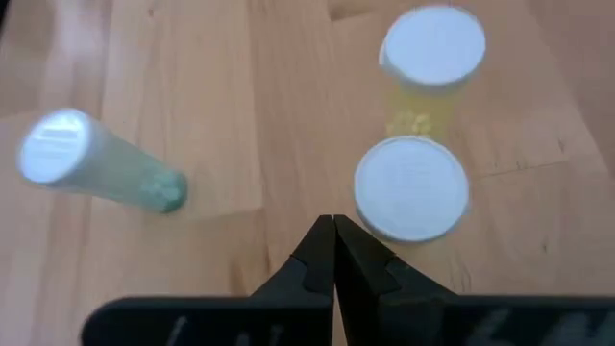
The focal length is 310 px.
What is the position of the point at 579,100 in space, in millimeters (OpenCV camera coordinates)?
(118, -31, 132)

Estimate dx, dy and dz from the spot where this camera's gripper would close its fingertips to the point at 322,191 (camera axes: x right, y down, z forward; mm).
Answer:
(-3, -9, 32)

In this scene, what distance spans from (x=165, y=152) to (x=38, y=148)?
6.6 centimetres

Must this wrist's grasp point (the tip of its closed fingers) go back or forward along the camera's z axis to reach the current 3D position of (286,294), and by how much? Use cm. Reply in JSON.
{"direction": "back", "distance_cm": 5.3}

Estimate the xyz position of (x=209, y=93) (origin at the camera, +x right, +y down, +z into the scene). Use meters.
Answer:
(-0.053, -0.043, 0.170)

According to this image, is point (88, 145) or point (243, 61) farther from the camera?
point (243, 61)

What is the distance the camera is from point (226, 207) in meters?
0.147

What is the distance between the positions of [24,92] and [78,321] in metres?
0.153

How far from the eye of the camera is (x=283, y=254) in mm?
135

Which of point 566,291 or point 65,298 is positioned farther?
point 65,298

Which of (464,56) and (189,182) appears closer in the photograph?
(464,56)

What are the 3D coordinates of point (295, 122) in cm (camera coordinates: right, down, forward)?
(-0.5, -2.4, 15.5)

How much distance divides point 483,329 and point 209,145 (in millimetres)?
146

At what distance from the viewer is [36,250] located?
0.159 meters

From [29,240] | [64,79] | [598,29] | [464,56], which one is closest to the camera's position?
[464,56]

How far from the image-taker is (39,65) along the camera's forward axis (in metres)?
0.204

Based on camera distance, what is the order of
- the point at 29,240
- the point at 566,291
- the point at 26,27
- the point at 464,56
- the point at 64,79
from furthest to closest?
the point at 26,27 > the point at 64,79 > the point at 29,240 > the point at 566,291 > the point at 464,56

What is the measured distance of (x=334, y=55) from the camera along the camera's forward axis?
16.3 centimetres

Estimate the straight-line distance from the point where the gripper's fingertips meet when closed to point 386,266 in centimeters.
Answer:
4.2

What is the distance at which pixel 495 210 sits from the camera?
4.92 inches

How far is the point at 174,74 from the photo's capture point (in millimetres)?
180

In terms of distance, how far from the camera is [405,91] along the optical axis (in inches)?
3.42

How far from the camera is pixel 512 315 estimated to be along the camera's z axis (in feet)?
0.113

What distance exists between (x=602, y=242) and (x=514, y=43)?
9.3cm

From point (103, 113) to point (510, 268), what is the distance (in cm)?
21.8

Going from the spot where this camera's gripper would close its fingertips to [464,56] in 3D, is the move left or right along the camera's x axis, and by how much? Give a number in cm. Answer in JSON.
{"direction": "right", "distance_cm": 3.1}

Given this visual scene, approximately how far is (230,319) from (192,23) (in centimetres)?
19.9
